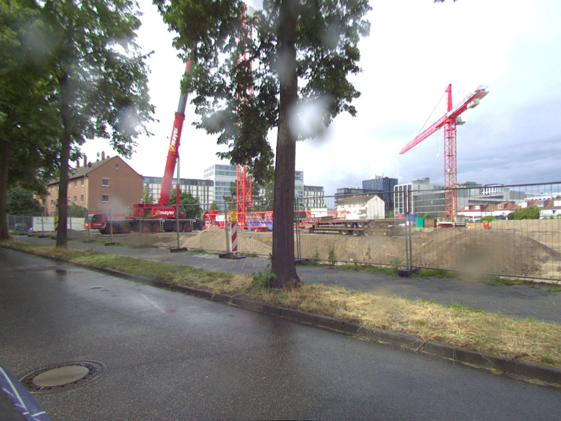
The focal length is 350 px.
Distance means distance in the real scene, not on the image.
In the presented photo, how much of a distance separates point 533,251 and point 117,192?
2409 inches

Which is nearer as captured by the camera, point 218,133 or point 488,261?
point 218,133

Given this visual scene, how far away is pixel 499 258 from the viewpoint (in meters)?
25.8

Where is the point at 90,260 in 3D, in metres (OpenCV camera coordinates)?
(-6.64, 1.71, 12.40)

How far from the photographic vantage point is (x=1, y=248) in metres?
20.8

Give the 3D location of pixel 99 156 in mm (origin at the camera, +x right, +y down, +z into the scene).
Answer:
(-34868, -10090, 67977)

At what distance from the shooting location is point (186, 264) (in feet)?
35.9

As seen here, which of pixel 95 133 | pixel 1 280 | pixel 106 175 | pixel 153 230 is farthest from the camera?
pixel 106 175

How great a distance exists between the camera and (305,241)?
1591 inches

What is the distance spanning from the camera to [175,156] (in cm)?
5123

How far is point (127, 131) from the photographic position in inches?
680

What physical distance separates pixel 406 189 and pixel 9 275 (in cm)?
1086

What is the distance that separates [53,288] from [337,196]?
716 cm

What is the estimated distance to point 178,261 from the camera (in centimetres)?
1196

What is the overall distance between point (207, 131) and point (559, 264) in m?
31.7

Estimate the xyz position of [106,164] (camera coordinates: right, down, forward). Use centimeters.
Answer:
(-3037, -788, 6176)

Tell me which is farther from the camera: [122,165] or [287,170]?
[122,165]

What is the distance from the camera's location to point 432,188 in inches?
309

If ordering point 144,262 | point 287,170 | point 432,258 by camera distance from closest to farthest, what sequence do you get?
1. point 287,170
2. point 144,262
3. point 432,258

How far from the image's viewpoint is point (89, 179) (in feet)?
196

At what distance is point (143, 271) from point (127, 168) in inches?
2376

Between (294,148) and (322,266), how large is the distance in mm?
4500

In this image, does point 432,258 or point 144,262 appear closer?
point 144,262
